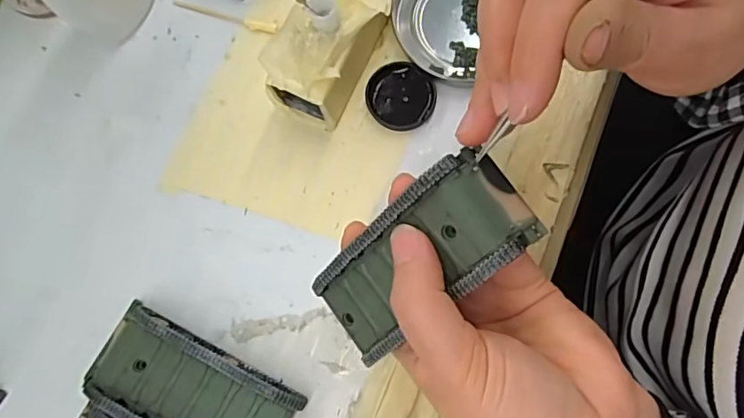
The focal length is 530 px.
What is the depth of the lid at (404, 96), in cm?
27.7
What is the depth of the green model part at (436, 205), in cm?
20.5
